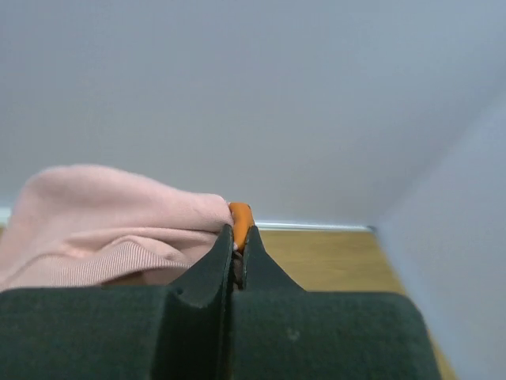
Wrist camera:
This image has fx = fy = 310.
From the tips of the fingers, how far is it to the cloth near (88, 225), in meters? Around 0.079 meters
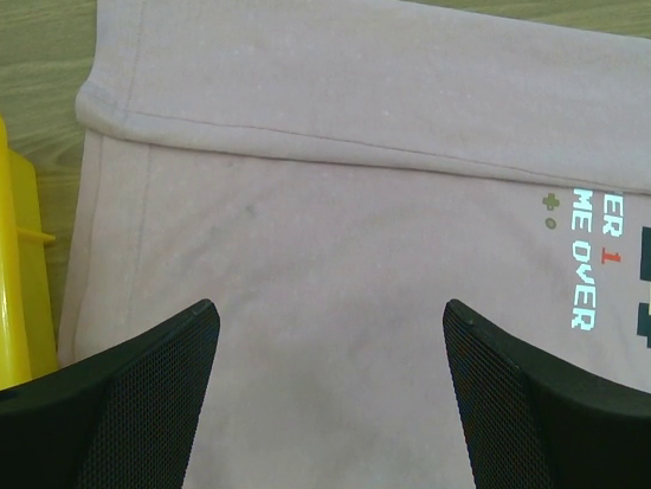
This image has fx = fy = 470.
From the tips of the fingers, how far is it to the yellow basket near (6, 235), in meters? Around 0.153 meters
